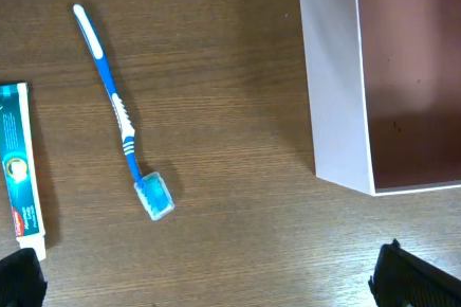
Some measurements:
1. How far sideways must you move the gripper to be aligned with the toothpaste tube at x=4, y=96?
Laterally, the toothpaste tube at x=4, y=96 lies away from the gripper tips by 16.7 centimetres left.
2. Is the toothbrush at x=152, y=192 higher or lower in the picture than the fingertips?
In the picture, the toothbrush at x=152, y=192 appears higher than the fingertips.
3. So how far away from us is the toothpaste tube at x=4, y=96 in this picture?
The z-distance from the camera to the toothpaste tube at x=4, y=96 is 27.6 centimetres.
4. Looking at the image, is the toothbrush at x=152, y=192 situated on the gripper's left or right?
To line up with the toothbrush at x=152, y=192, the gripper must shift left.
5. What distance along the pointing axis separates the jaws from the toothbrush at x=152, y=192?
The axial distance from the jaws to the toothbrush at x=152, y=192 is 17.2 centimetres.
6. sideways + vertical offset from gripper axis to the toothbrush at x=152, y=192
In the end effector's frame, pointing the fingers straight at the toothbrush at x=152, y=192 calls for a shift of 4.8 centimetres left and 9.2 centimetres down.
